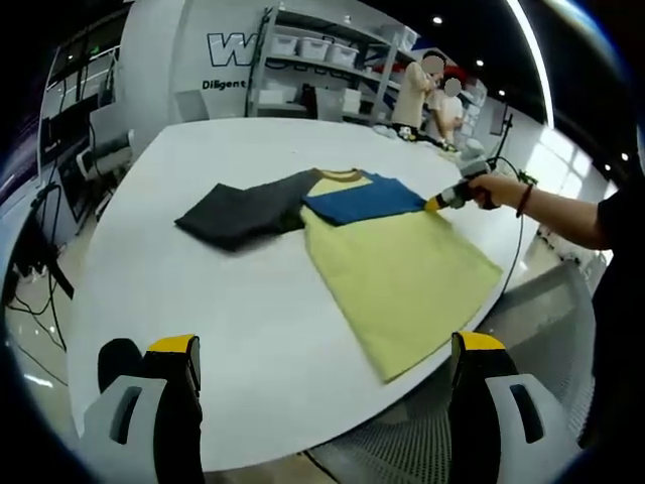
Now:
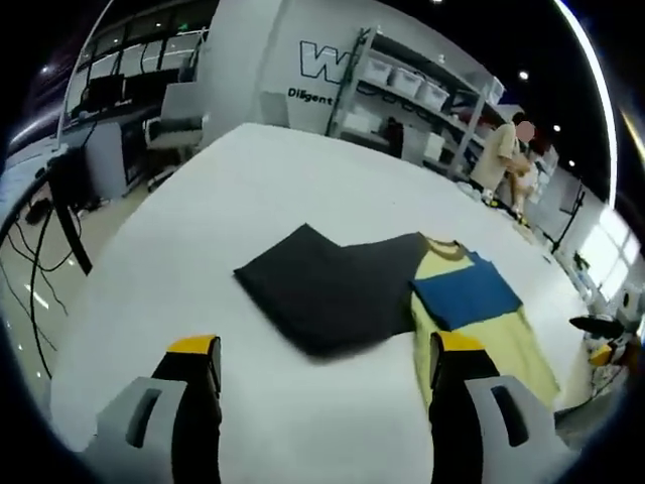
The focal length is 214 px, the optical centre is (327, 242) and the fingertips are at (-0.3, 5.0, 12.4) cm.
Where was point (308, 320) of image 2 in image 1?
[221, 230]
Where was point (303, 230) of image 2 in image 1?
[218, 187]
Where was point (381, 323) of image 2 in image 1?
[275, 225]
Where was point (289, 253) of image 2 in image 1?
[209, 202]
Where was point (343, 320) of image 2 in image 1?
[244, 226]
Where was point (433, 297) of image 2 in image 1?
[324, 206]
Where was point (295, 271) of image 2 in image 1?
[213, 210]
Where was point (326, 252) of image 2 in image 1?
[233, 195]
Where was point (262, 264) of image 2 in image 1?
[192, 212]
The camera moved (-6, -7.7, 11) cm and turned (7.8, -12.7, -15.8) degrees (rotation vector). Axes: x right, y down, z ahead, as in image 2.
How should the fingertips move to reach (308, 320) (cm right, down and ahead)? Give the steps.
Same point in image 1: (221, 230)
Lens distortion: too large to triangulate
Estimated depth ≈ 18.0 cm
Right of the camera ≈ -1.6 cm
Down from the camera ≈ 7.0 cm
From the fingertips = (right, down, depth) - fingertips = (-1.6, 7.0, 18.0) - (-0.3, 5.0, 12.4) = (-1.3, 2.0, 5.6) cm
Would closing now pinch that exact spot? no
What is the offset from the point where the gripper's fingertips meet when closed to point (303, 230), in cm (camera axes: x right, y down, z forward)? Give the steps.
Same point in image 1: (218, 187)
Lens distortion: too large to triangulate
Estimated depth ≈ 29.4 cm
Right of the camera = (x - centre x) × depth / focal length = (303 - 327) × 29.4 / 214 = -3.3 cm
Down from the camera = (y - centre y) × depth / focal length = (230 - 242) × 29.4 / 214 = -1.6 cm
From the fingertips = (right, down, depth) - fingertips = (-3.3, -1.6, 29.4) - (-0.3, 5.0, 12.4) = (-3.0, -6.6, 17.0) cm
Would closing now pinch that exact spot? no
